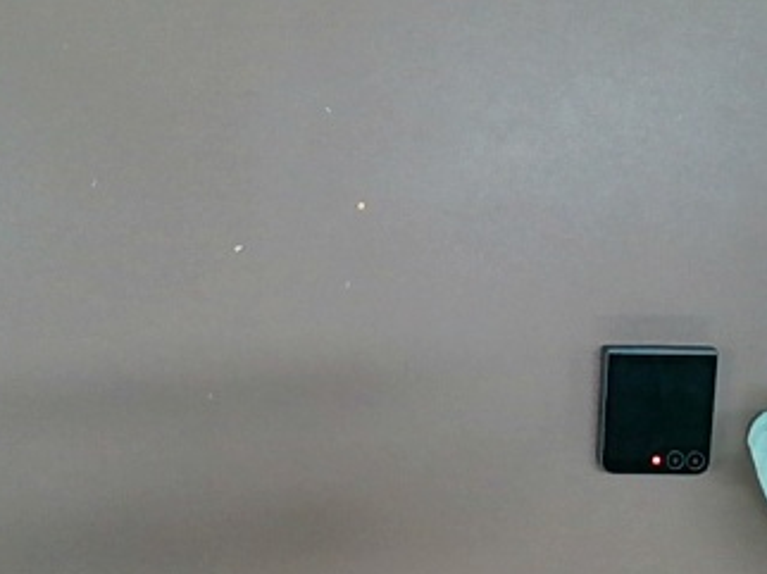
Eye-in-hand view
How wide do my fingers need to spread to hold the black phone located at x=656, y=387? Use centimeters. 7.2 cm
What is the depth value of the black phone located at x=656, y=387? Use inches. 23.4 in
